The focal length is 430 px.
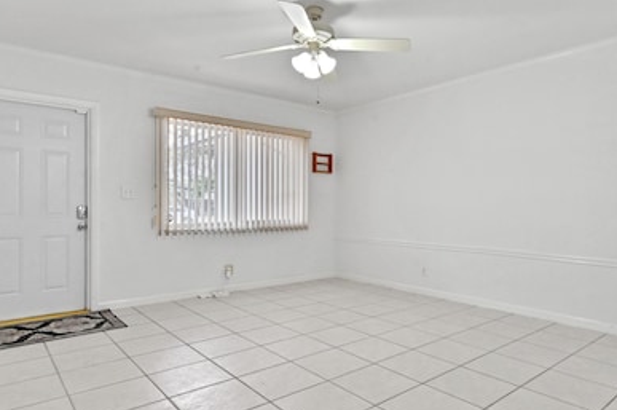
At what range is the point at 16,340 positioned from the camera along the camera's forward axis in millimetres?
3657

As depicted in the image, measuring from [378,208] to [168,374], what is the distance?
12.2ft

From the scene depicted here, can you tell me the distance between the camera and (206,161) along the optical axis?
527cm

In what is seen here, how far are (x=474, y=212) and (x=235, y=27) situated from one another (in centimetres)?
308

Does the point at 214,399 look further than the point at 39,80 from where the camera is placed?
No

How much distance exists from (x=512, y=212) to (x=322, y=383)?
9.26ft

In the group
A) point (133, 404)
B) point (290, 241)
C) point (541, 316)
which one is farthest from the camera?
point (290, 241)

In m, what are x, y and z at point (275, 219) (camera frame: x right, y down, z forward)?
(-0.43, 0.21, 5.88)

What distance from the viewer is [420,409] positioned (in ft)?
7.56

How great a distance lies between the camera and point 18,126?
170 inches

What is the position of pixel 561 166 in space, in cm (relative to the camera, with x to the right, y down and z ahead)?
(242, -36, 392)

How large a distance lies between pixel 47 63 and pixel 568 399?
5.16 m

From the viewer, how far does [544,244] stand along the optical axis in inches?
159

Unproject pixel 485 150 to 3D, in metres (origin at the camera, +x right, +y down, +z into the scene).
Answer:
(1.95, -0.59, 4.59)

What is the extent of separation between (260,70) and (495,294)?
347 cm

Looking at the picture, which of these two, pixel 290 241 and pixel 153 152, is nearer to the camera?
pixel 153 152

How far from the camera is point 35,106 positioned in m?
4.42

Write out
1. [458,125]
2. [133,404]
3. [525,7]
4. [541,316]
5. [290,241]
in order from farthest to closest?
[290,241]
[458,125]
[541,316]
[525,7]
[133,404]

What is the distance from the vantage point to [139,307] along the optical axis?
15.6 ft

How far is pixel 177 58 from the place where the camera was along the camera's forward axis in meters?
4.43

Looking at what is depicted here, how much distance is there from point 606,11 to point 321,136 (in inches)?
154

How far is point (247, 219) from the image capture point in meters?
5.60

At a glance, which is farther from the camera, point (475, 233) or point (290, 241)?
point (290, 241)
